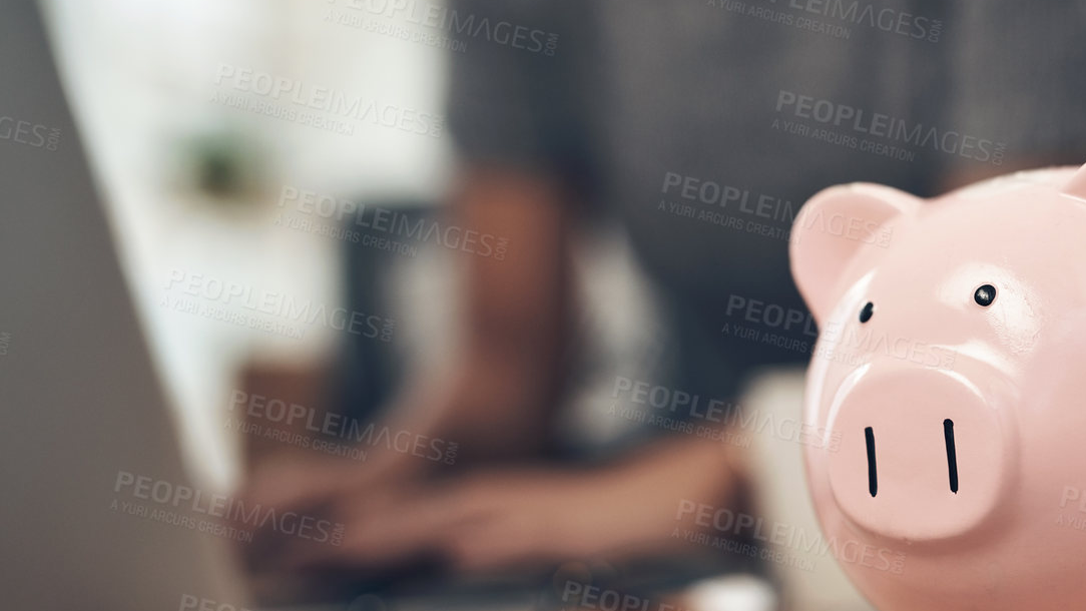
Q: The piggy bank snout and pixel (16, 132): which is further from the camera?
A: Of the pair the piggy bank snout and pixel (16, 132), the one farther out is pixel (16, 132).
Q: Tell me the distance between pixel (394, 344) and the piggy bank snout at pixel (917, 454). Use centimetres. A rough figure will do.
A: From pixel (394, 344) to the piggy bank snout at pixel (917, 454) it is 129 centimeters.
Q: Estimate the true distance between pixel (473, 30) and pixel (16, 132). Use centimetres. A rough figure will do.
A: As the crow flies, pixel (473, 30) to pixel (16, 132) is 51 centimeters.
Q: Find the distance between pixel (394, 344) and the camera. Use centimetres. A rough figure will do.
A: Looking through the camera, pixel (394, 344) is about 176 centimeters away.
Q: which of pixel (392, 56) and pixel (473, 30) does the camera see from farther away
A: In terms of distance to the camera, between pixel (392, 56) and pixel (473, 30) the larger belongs to pixel (392, 56).
